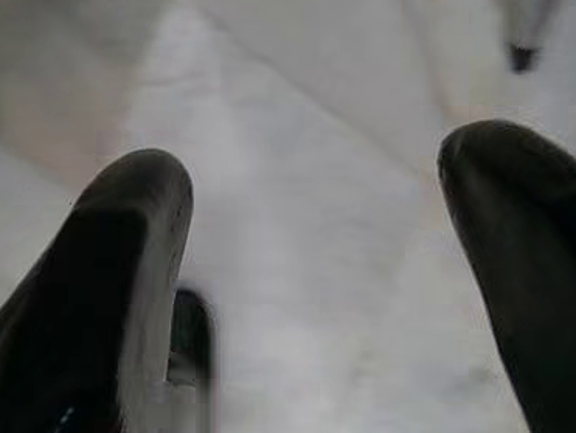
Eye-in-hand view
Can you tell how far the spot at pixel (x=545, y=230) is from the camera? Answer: It's 75 millimeters away.
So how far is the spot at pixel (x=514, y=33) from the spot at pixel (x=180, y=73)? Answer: Estimated: 343 millimeters.
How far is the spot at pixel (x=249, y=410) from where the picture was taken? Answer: I'd say 624 millimeters.
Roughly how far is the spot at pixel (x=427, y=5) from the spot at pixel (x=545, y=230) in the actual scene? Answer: I'd say 625 millimeters.
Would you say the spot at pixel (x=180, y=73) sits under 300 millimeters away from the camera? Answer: nope
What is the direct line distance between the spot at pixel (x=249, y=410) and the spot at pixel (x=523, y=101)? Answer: The distance is about 416 millimeters.
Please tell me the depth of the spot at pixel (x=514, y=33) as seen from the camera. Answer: It's 658 millimeters away.
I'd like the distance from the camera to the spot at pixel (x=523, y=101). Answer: About 664 millimeters from the camera.
